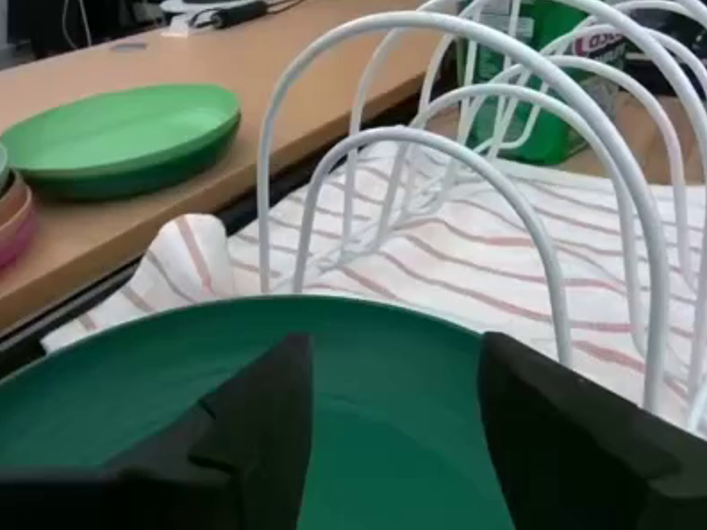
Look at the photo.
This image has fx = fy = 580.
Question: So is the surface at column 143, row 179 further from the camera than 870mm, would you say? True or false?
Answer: false

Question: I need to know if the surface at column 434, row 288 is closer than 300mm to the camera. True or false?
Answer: false

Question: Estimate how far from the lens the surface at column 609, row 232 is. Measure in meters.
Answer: 0.433m

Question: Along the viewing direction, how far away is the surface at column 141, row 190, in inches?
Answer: 20.7in

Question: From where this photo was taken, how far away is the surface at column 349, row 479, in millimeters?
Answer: 242mm

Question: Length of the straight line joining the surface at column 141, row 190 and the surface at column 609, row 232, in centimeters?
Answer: 39.8cm

